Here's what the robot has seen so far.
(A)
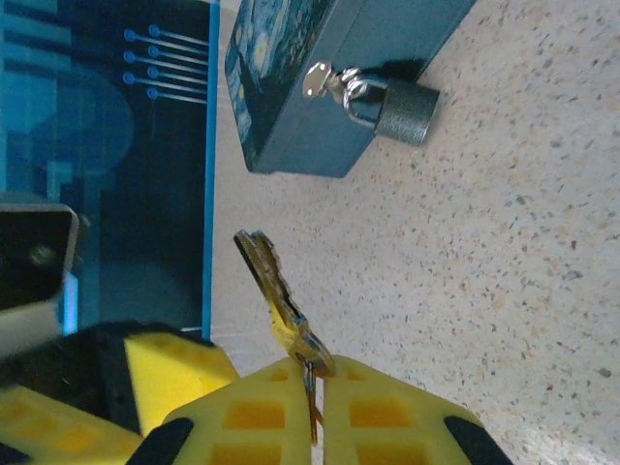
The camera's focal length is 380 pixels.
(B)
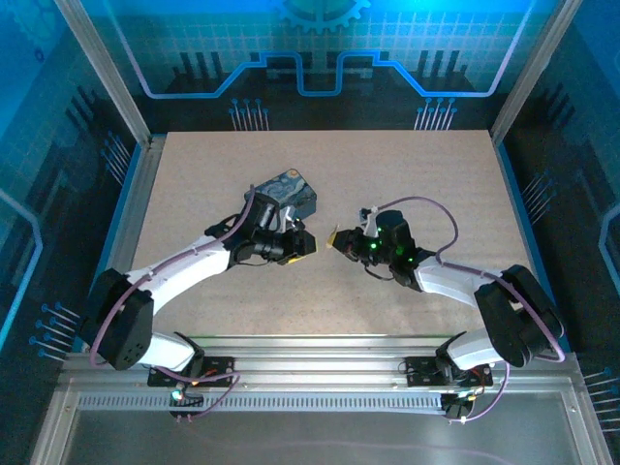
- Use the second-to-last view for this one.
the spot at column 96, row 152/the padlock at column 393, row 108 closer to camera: The padlock at column 393, row 108
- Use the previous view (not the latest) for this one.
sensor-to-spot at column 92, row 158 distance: 25 inches
